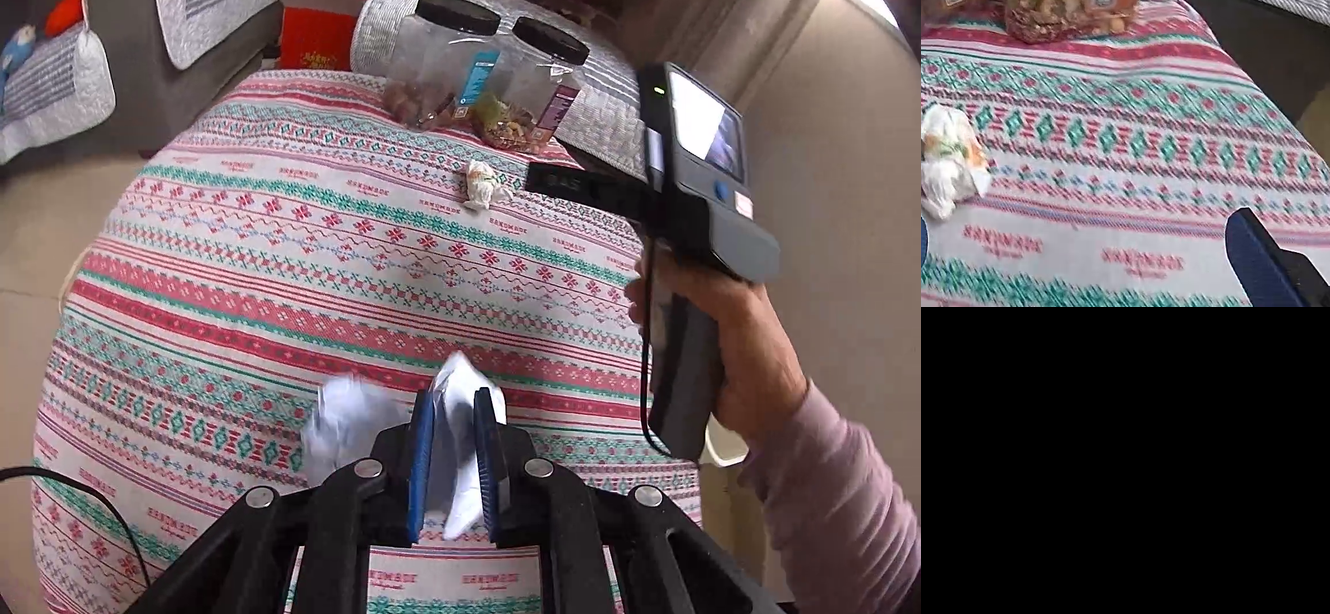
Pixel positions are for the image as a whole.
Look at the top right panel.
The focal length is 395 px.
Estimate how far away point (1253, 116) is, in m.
0.230
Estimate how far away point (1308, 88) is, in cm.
43.6
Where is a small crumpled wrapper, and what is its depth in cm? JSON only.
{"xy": [949, 161], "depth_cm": 18.8}
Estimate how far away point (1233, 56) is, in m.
0.394
